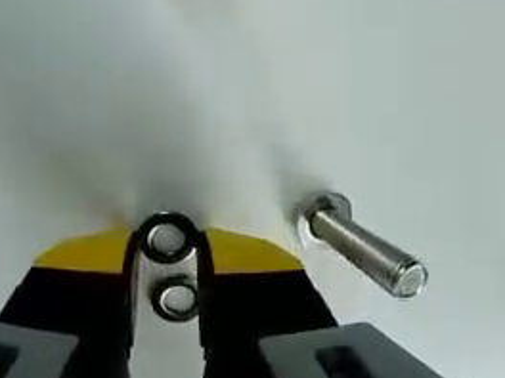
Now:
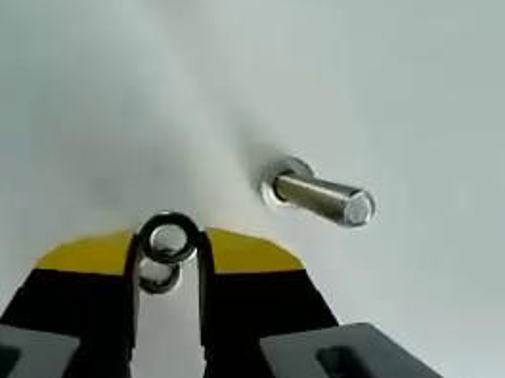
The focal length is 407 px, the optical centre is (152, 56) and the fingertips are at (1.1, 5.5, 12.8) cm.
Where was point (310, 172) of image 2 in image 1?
[349, 210]
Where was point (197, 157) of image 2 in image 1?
[225, 175]
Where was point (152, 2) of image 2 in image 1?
[184, 9]
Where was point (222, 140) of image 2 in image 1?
[257, 167]
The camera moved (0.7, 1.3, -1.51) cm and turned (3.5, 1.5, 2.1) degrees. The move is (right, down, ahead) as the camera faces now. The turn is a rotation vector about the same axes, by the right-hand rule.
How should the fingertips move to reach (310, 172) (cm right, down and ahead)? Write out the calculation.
In image 1: (349, 210)
Lens distortion: too large to triangulate
Depth by eye ≈ 13.5 cm
Right of the camera ≈ 5.7 cm
Down from the camera ≈ 4.2 cm
From the fingertips = (right, down, depth) - fingertips = (5.7, 4.2, 13.5) - (1.1, 5.5, 12.8) = (4.6, -1.3, 0.7) cm
Would the fingertips close on that exact spot? maybe
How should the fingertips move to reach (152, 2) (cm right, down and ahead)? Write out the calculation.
In image 1: (184, 9)
Lens distortion: small
Without the rotation = (184, 9) rotated by (-3.5, -1.5, -2.1) degrees = (172, 33)
Disparity in y = 33 - 2 = 31 px
Pixels from centre = 33 - 56 = -23 px
Depth = (focal length · move down - pixels from centre · move ahead) / disparity = (407 · 1.3 - (-23) · (-1.51)) / 31 = (529.1 - 34.73) / 31 = 494.37 / 31 = 15.9 cm
Right of the camera = (x - centre x) · depth / focal length = (152 - 152) · 15.9 / 407 = 0.0 cm
Down from the camera = (y - centre y) · depth / focal length = (2 - 56) · 15.9 / 407 = -2.1 cm
From the fingertips = (right, down, depth) - fingertips = (0.0, -2.1, 15.9) - (1.1, 5.5, 12.8) = (-1.1, -7.6, 3.1) cm
Would the fingertips close on that exact spot? no
